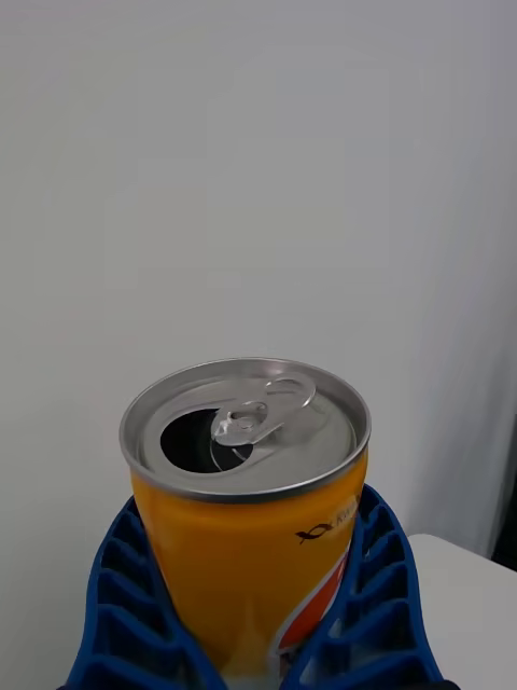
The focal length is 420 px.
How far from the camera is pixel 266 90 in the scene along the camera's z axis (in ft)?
0.810

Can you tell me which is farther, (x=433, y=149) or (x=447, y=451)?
(x=447, y=451)

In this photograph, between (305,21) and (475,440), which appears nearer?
(305,21)

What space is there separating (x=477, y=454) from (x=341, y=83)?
688 millimetres

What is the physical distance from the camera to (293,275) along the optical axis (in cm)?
29.4

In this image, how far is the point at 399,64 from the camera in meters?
0.342

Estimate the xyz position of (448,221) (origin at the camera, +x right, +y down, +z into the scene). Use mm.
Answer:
(216, -142, 474)

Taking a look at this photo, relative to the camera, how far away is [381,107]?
336 millimetres

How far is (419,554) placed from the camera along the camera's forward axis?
0.592m

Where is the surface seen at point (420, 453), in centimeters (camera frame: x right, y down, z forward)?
(21.7, 14.0, 55.9)

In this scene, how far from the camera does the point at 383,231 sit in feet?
1.219

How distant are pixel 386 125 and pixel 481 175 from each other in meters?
0.253

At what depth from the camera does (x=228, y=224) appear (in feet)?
0.810

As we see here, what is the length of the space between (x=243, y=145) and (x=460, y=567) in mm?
600

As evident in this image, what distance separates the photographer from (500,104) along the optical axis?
0.526 m

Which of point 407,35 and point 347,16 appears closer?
point 347,16

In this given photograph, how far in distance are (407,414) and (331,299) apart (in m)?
0.232
